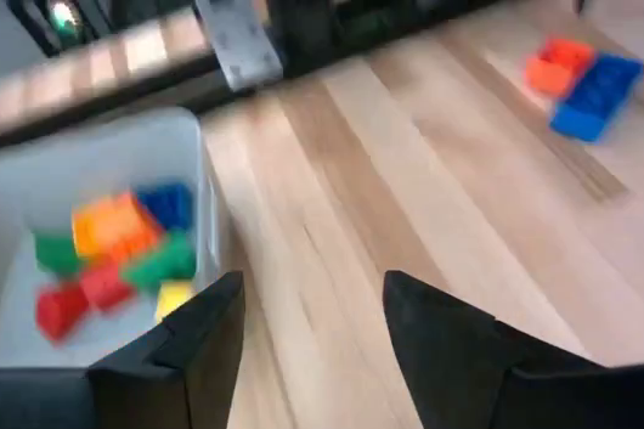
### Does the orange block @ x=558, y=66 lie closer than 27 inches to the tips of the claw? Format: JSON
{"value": true}

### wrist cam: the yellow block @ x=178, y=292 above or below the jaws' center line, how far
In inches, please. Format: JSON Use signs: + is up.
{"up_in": -1.7}

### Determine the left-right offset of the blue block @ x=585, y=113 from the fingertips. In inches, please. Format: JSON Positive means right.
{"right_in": 7.6}

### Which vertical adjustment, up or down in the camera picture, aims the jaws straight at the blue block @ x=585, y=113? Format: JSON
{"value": "up"}

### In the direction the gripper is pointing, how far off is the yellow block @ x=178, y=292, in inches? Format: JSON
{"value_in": 2.9}

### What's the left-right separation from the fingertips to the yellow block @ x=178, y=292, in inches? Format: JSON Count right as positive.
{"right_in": -2.3}

